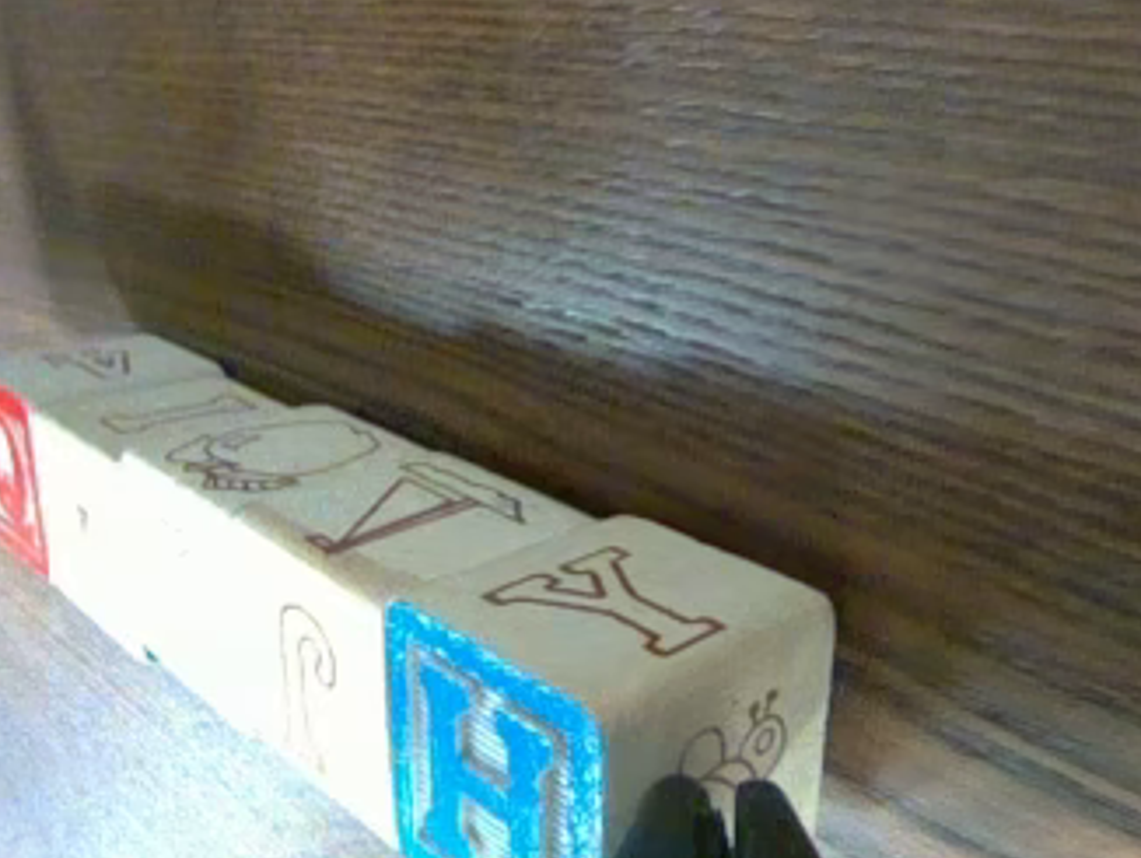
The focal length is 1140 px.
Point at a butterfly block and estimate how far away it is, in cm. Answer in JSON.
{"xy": [607, 663], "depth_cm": 9.8}
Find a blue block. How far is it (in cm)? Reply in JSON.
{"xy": [498, 740], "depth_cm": 10.1}
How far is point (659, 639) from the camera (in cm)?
10.3
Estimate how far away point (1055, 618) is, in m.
0.101
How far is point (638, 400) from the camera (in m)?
0.128
